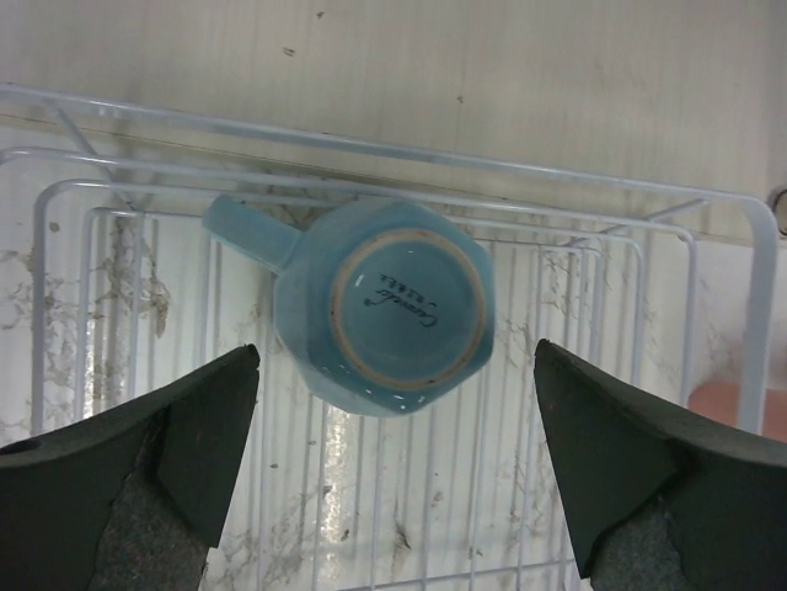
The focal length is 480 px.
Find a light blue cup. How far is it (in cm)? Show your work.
Position in the image: (384, 294)
Edge pixels: (346, 410), (349, 204)
Apparent size = sqrt((349 - 346)**2 + (410 - 204)**2) = 206 px
Actual size ~ 6.6 cm
Distance from the camera = focal length * actual size / apparent size = 480 * 6.6 / 206 = 15.4 cm
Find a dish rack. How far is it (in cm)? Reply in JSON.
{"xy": [438, 498], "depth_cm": 29.0}
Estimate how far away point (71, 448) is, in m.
0.074
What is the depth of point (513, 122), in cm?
22.0
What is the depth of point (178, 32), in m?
0.175
